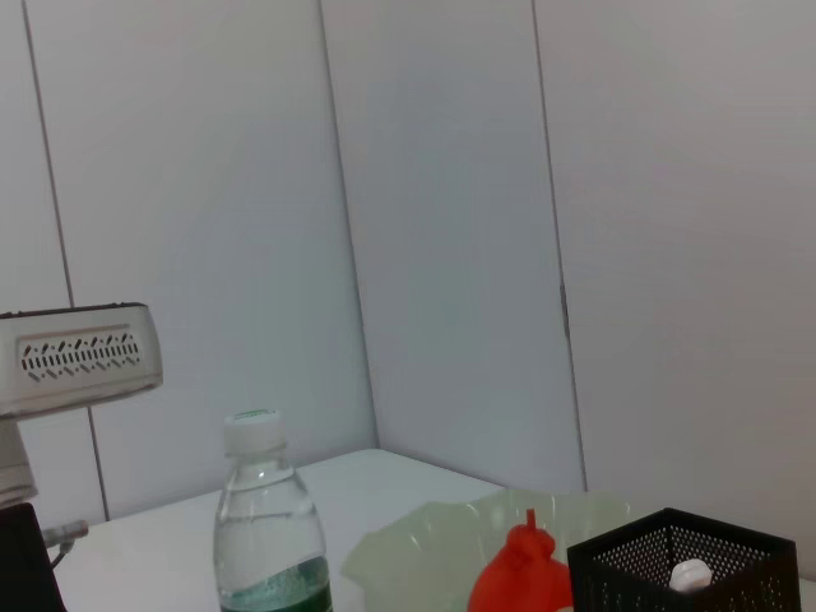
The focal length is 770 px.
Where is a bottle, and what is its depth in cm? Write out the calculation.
Position in the image: (267, 523)
Opposite edges: (214, 519), (316, 509)
Size in the image = √((316 - 214)² + (519 - 509)²) = 102 px
Real size ≈ 5.4 cm
Depth = focal length × real size / size in the image = 770 × 5.4 / 102 = 40.8 cm
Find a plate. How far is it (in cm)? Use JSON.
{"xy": [421, 548], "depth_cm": 57.0}
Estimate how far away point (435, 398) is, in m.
0.89
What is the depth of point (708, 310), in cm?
56.6
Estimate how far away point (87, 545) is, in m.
0.77
